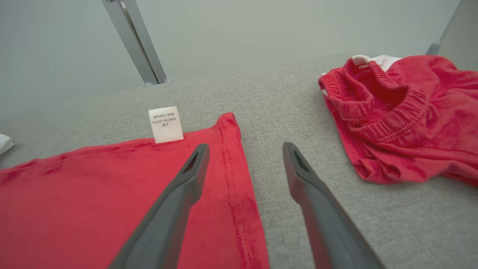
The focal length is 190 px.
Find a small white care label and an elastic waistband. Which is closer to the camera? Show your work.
Small white care label: at (165, 124), depth ≈ 17.4 cm
Elastic waistband: at (392, 111), depth ≈ 13.3 cm
Comparison: 13.3 < 17.4
Closer to the camera: elastic waistband
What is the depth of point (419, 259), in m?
0.104
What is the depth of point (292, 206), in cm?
13.3
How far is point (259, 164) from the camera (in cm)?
16.0
